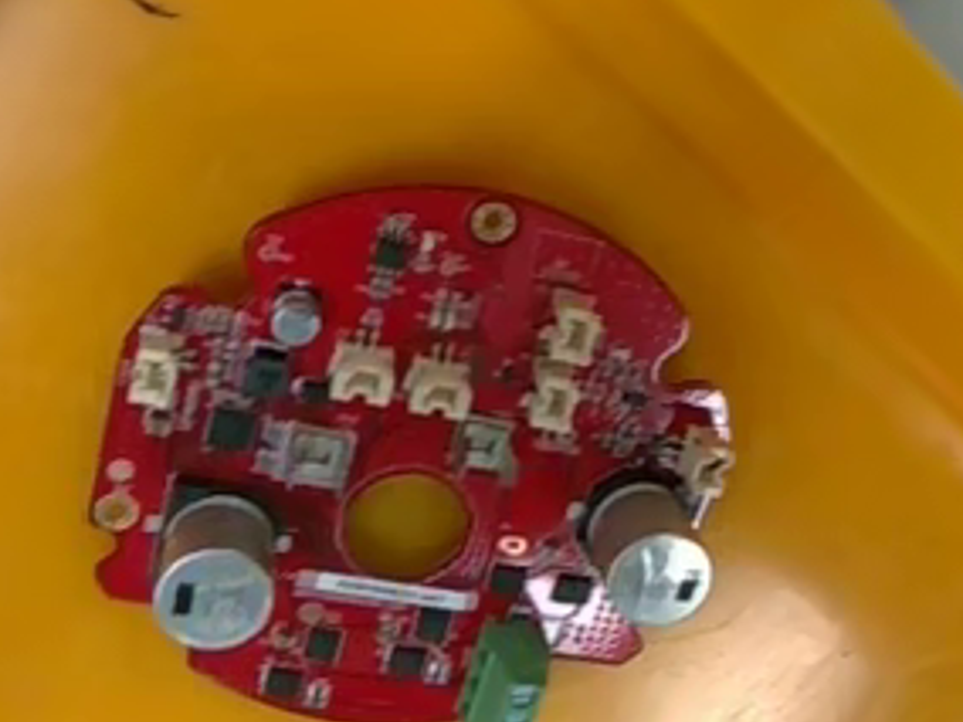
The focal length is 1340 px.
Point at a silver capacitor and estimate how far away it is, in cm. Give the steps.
Position in the image: (215, 567)
Edges: (213, 496), (213, 649)
Apparent size = 649 - 496 = 153 px
Real size ≈ 2.1 cm
Distance from the camera = focal length × real size / apparent size = 1340 × 2.1 / 153 = 18.4 cm
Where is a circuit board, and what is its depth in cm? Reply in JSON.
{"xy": [523, 364], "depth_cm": 19.3}
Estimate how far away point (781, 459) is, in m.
0.220
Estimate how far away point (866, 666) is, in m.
0.232
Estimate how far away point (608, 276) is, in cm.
19.1
